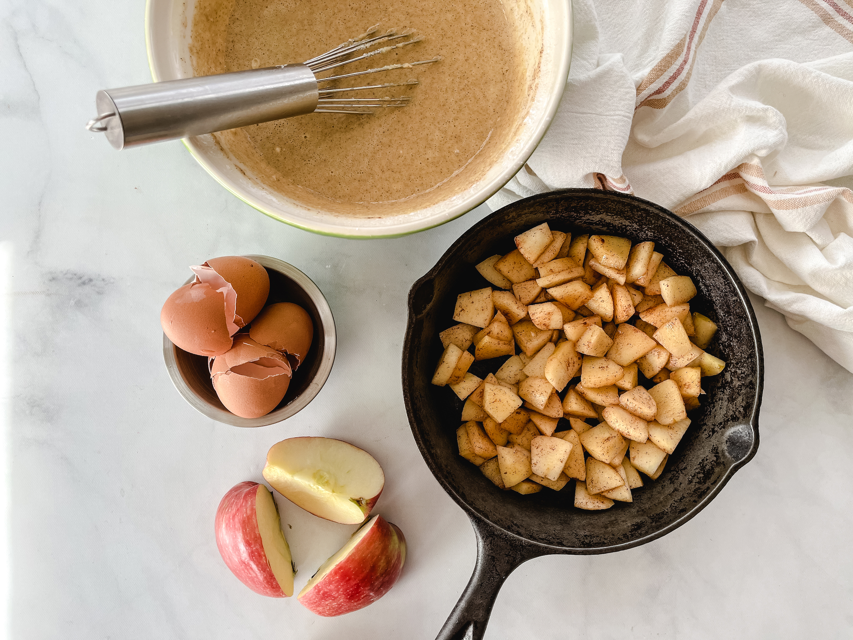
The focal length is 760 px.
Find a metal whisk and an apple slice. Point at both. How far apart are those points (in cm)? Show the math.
Metal whisk: at (247, 94), depth ≈ 37.6 cm
Apple slice: at (326, 477), depth ≈ 47.6 cm
Difference in the image plane ≈ 21.2 cm
Depth difference = 47.6 − 37.6 = 10.0 cm
Straight-line distance = √(difference in the image plane² + depth difference²) = √(21.2² + 10.0²) = 23.4 cm
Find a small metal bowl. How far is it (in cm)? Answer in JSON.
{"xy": [303, 376], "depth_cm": 47.5}
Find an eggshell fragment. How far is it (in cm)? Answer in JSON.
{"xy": [250, 378], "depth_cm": 42.5}
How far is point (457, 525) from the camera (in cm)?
50.2
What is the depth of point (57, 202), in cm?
50.8
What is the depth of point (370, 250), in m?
0.503
